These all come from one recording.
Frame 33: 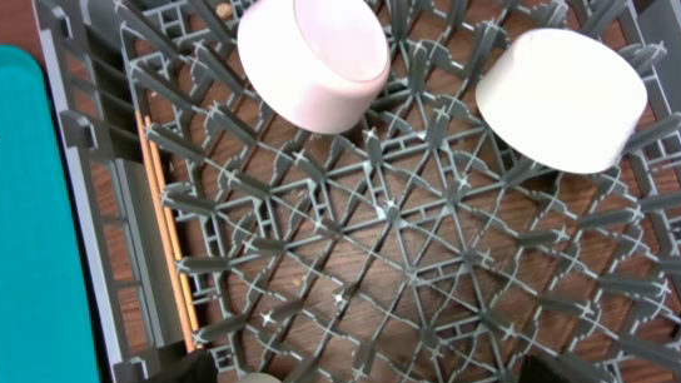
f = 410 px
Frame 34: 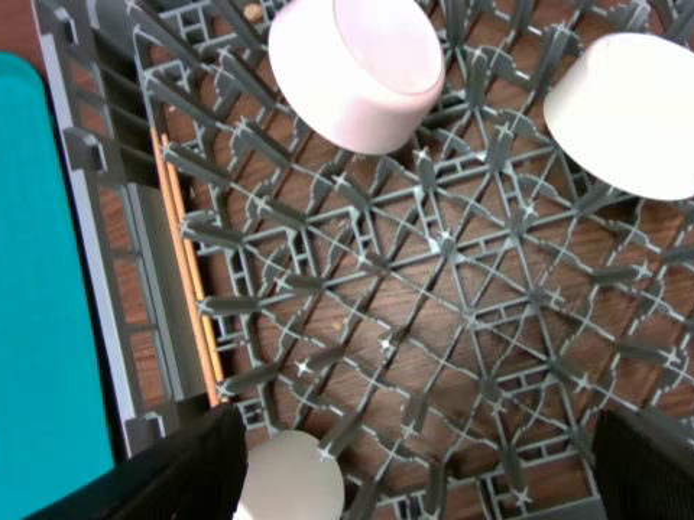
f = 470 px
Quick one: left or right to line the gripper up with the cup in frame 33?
Right
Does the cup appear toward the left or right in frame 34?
Right
